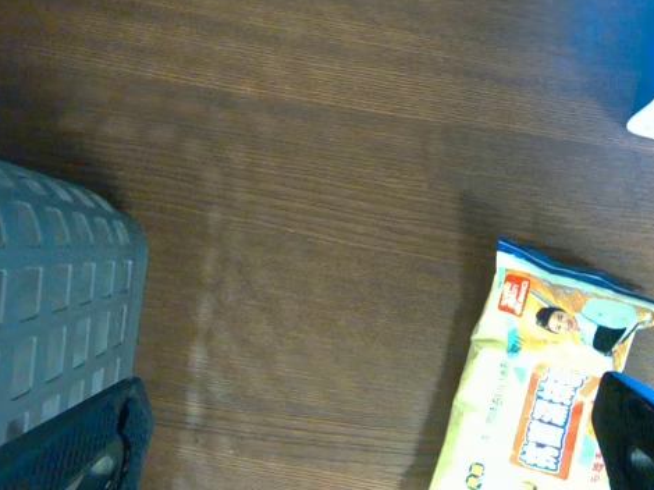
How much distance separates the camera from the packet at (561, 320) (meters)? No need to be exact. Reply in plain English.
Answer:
Judging by eye, the packet at (561, 320) is 0.31 m from the camera.
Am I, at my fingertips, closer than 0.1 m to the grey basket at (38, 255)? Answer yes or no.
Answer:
No.
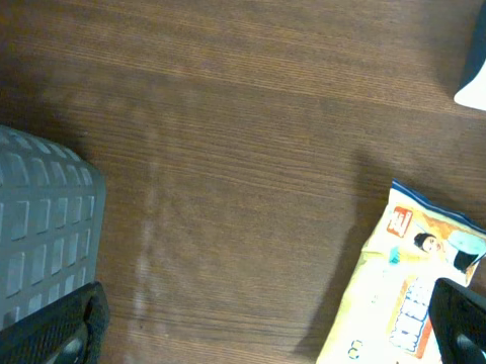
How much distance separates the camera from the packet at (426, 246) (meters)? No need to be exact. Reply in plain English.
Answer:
Judging by eye, the packet at (426, 246) is 0.30 m from the camera.
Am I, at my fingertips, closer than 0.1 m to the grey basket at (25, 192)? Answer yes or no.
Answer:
No.
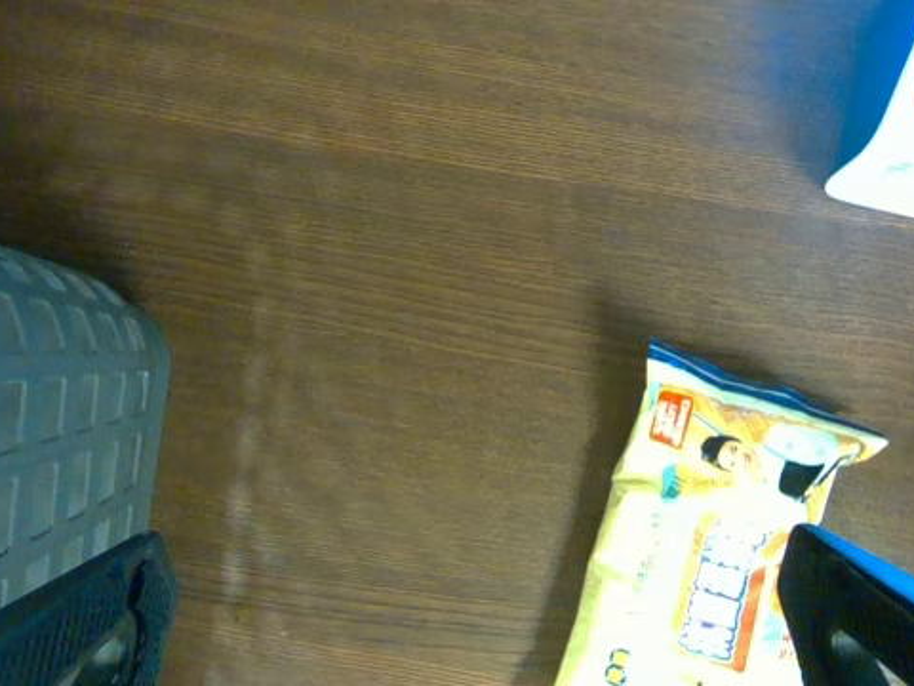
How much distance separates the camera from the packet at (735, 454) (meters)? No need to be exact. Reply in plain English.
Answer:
Judging by eye, the packet at (735, 454) is 0.31 m from the camera.
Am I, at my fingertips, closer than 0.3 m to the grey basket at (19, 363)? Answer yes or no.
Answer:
Yes.
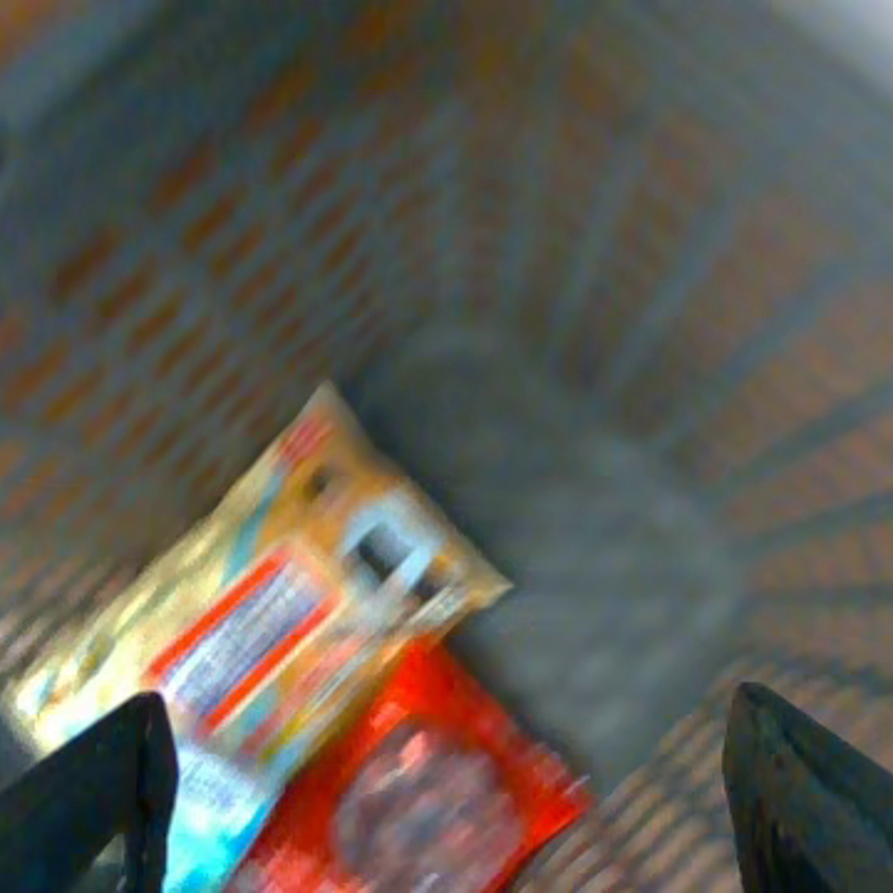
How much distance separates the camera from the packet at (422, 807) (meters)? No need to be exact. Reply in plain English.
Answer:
Judging by eye, the packet at (422, 807) is 0.34 m from the camera.
